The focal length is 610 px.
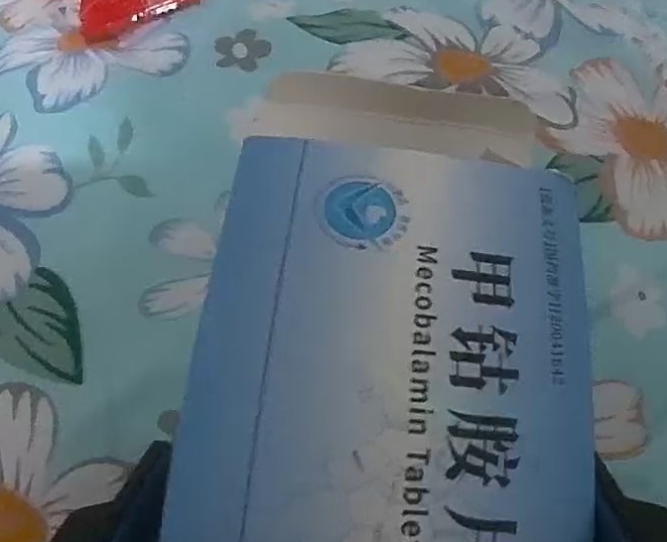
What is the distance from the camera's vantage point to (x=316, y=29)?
0.184 metres

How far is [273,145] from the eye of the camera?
123mm

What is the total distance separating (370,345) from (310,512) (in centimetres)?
2.9

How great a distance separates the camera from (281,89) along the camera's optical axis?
0.149 meters

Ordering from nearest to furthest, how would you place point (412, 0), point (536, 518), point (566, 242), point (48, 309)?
point (536, 518) < point (566, 242) < point (48, 309) < point (412, 0)

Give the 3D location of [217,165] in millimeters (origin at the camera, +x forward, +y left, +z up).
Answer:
(157, 30, 28)

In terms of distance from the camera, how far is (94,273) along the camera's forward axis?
0.461 feet

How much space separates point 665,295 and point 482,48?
96 millimetres

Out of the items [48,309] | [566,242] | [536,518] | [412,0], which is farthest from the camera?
[412,0]

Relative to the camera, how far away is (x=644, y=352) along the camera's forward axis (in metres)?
0.135

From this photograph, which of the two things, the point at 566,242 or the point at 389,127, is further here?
the point at 389,127

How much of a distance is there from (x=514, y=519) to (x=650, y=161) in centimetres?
12.5

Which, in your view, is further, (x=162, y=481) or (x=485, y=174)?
(x=485, y=174)

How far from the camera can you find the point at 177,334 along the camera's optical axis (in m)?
0.134

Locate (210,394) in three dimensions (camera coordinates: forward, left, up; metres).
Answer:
(0.096, 0.020, -0.020)

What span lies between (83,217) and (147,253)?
2.2 cm

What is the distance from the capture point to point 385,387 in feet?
0.318

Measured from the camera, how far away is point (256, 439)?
92 mm

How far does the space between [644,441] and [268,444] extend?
0.293ft

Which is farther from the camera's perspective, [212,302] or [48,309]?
[48,309]

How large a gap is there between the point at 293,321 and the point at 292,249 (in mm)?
14

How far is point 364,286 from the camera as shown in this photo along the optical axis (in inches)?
4.18

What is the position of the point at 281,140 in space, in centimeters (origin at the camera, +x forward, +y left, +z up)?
(12.3, 1.1, 2.7)
